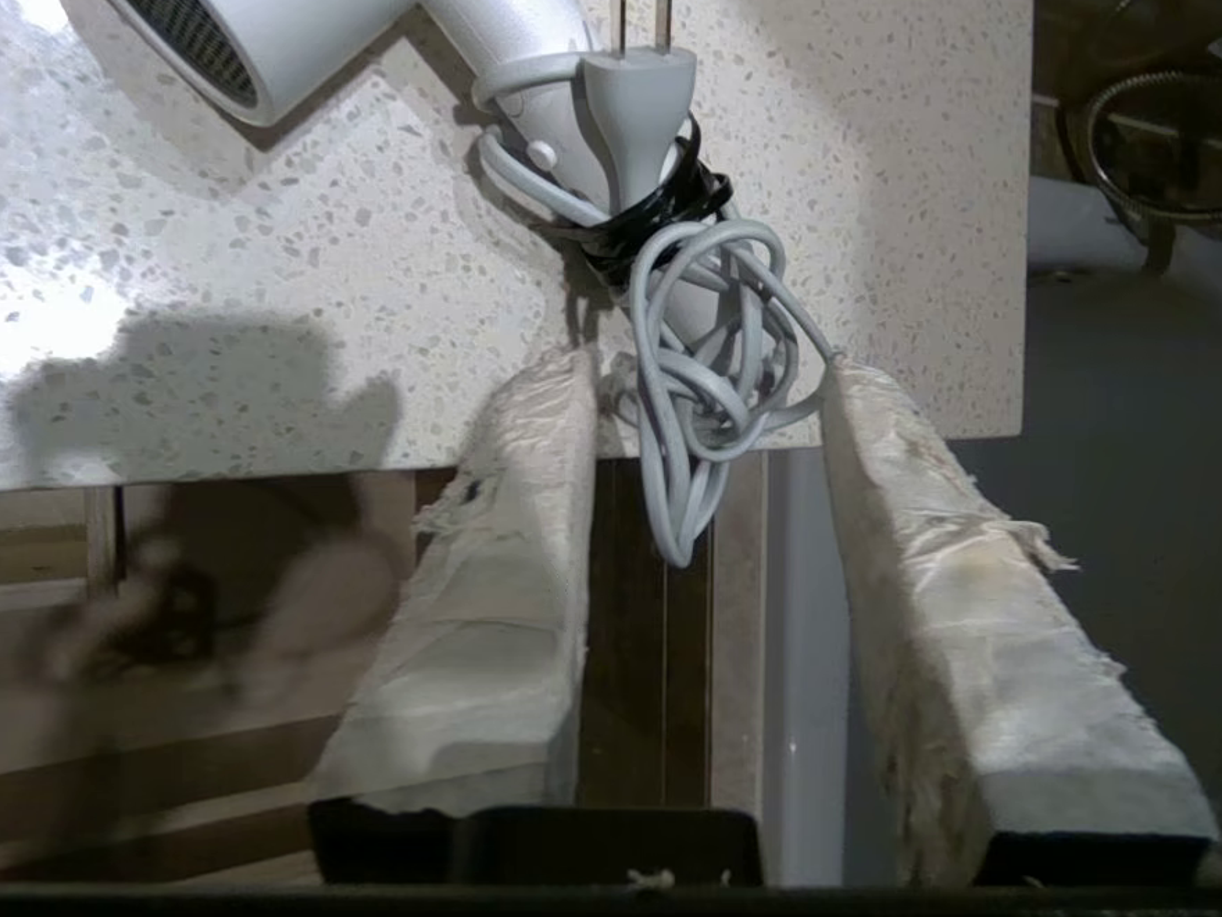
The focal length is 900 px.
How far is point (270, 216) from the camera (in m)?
0.250
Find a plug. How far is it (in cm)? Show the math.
Position in the image: (639, 79)
Opposite edges: (589, 108), (693, 84)
Size in the image = √((693 - 589)² + (108 - 84)²) = 107 px
Real size ≈ 2.8 cm
Depth = focal length · real size / size in the image = 900 · 2.8 / 107 = 23.6 cm
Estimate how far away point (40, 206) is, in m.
0.223
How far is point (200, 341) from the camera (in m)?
0.243
